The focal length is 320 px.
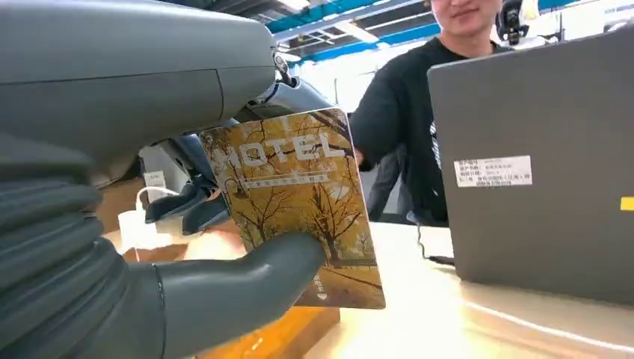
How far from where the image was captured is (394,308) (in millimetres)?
336
